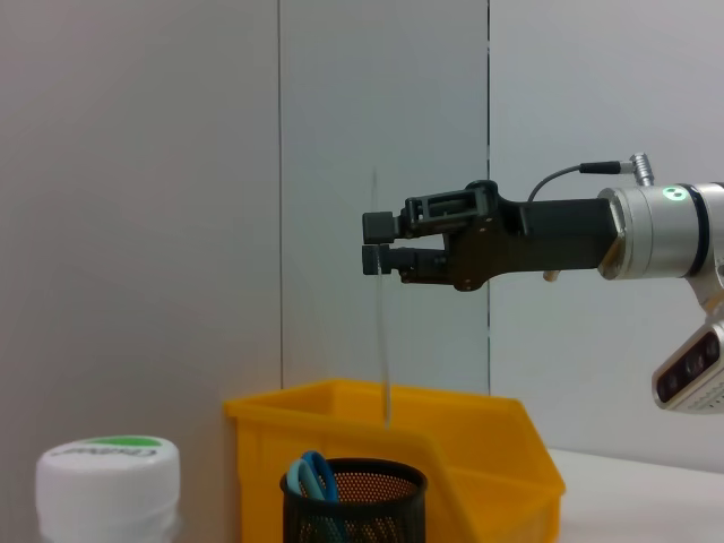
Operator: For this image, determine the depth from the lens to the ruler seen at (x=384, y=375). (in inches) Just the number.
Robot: 27.9
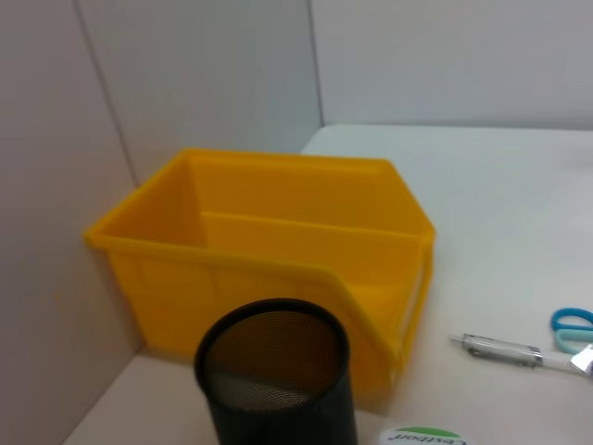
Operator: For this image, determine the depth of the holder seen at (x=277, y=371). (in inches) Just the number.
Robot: 13.6
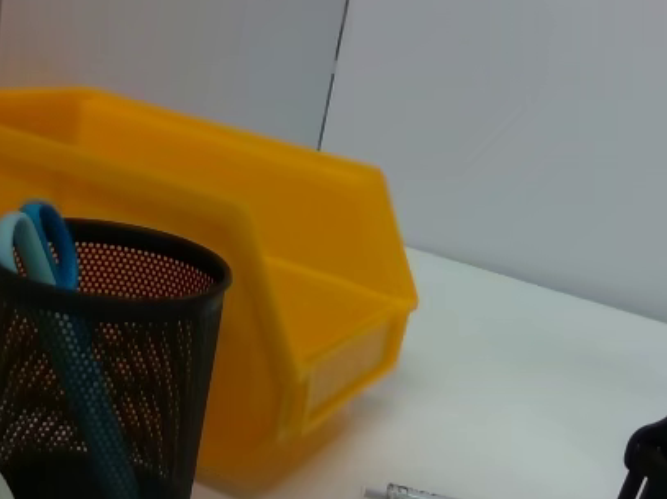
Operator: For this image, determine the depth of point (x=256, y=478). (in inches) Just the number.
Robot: 16.5
